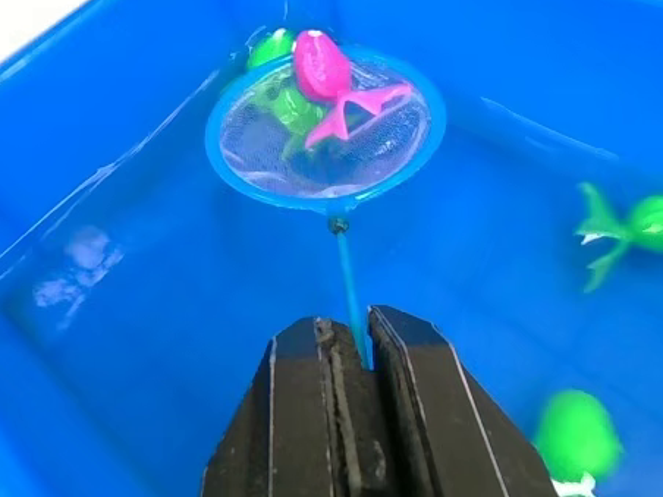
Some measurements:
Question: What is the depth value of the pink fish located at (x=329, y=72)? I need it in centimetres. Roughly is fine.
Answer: I'd say 18 cm.

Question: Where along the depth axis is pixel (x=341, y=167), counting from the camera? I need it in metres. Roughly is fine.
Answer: The depth is 0.17 m.

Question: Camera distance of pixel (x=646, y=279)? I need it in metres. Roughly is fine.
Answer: Roughly 0.18 m.

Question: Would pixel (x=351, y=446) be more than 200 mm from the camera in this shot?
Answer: No.

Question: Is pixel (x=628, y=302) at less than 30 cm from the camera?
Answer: Yes.

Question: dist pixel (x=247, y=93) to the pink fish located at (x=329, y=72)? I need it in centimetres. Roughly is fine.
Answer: About 3 cm, straight-line.

